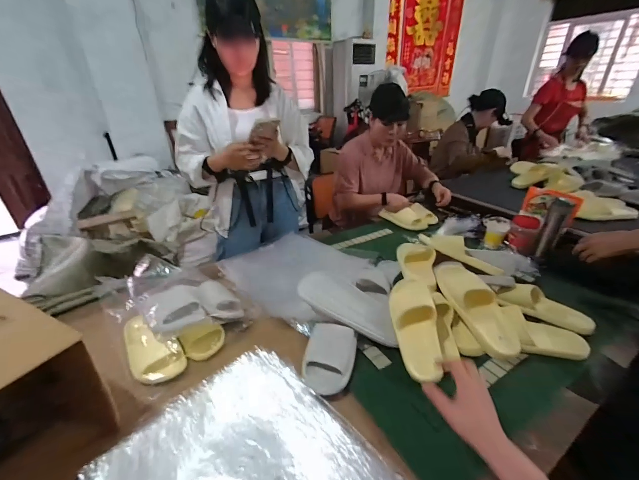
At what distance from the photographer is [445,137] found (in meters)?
2.457

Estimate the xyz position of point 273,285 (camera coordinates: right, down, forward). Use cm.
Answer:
(-15.7, 15.3, 98.2)

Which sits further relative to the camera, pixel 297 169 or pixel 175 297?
pixel 297 169

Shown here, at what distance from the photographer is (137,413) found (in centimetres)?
58.0

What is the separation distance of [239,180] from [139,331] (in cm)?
59.2

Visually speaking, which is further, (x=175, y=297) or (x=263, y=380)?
(x=175, y=297)

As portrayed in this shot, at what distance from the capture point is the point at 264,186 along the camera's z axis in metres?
1.169

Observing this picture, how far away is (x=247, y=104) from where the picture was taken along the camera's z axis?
1108mm

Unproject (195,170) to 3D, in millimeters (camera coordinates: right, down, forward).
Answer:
(-452, -252, 1054)

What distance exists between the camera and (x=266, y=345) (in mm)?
783

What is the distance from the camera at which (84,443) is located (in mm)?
553

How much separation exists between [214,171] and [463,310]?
2.993 feet

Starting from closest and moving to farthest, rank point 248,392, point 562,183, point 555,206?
point 248,392, point 555,206, point 562,183

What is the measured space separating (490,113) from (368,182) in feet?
4.231

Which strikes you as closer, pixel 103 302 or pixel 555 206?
pixel 103 302

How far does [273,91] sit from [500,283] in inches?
42.52

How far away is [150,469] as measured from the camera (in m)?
0.463

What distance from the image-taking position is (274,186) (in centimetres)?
120.0

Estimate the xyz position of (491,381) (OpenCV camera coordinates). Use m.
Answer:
(0.393, 0.322, 0.659)

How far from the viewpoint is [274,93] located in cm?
114.9

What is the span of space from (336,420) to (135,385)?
452mm

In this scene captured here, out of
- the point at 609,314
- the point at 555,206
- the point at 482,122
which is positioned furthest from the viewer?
the point at 482,122

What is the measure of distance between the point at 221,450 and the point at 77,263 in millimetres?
857
